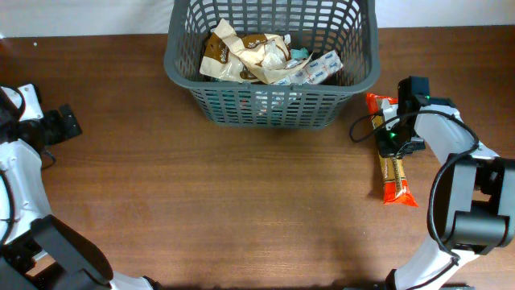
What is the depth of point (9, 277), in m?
0.414
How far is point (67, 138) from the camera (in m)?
0.735
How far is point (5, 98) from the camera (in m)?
0.621
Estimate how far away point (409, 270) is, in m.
0.646
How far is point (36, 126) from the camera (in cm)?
66.9
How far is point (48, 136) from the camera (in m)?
0.705
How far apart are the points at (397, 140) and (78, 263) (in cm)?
65.4
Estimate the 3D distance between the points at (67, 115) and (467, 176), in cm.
72.0
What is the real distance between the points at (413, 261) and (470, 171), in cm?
22.3
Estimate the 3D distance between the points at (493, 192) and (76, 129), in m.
0.752
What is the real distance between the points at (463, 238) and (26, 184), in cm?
59.0
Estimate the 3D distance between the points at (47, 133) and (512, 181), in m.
0.773
